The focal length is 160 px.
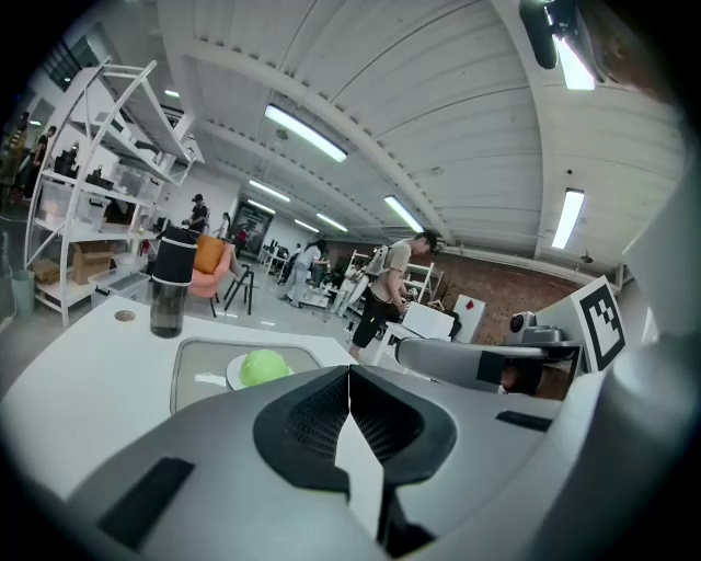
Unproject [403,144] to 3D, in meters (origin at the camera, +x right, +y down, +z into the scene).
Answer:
(0.720, -1.828, 1.765)

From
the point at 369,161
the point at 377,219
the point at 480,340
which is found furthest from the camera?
the point at 377,219

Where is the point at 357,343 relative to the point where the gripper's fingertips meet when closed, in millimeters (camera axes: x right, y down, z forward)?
(92, 689, 1808)

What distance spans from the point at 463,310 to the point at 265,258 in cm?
572.5

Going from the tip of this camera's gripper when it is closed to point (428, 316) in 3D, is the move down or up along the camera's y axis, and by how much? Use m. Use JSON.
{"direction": "down", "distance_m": 0.240}

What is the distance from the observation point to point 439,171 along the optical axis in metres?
1.909

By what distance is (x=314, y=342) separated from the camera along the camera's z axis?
613 mm

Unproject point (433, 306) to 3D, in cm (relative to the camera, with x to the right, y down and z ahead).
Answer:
(183.5, 53.6, 337.8)

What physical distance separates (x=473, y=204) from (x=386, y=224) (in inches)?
105.87

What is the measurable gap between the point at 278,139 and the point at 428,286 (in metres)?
4.065

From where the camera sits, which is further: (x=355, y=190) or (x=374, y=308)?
(x=355, y=190)

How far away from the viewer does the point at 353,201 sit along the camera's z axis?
407.9cm

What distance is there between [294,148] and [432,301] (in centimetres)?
429.4

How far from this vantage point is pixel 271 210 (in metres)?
4.861

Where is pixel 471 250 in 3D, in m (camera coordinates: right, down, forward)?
(2.661, -0.686, 3.102)

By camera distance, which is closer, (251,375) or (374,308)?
(251,375)

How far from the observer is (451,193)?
2.296m

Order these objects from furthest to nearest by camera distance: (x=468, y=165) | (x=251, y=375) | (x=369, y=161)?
(x=369, y=161), (x=468, y=165), (x=251, y=375)

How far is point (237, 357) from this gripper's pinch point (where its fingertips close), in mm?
386

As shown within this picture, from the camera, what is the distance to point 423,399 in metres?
0.065

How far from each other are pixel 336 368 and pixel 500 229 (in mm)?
3855

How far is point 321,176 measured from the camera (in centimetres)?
338.5

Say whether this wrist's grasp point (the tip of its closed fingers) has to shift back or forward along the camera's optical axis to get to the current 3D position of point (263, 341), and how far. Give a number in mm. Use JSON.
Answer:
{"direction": "forward", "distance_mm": 354}

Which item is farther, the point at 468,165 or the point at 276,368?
the point at 468,165

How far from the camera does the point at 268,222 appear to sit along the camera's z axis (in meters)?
4.978

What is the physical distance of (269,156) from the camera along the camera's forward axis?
9.066 ft

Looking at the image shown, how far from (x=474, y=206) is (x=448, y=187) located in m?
0.601
